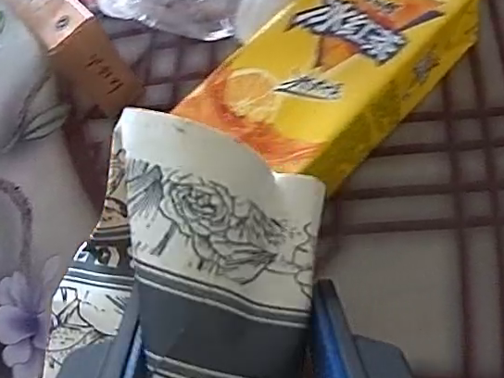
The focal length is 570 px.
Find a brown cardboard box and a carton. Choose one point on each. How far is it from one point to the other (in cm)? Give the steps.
Brown cardboard box: pixel (86, 59), depth ≈ 23.5 cm
Carton: pixel (369, 39), depth ≈ 20.2 cm
Offset in the image plane ≈ 11.2 cm
Depth offset = 23.5 − 20.2 = 3.3 cm
Total distance = √(offset in the image plane² + depth offset²) = √(11.2² + 3.3²) = 11.7 cm
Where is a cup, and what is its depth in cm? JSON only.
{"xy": [220, 231], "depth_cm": 10.7}
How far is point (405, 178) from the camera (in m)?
0.21
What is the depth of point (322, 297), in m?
0.11
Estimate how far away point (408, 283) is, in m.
0.20
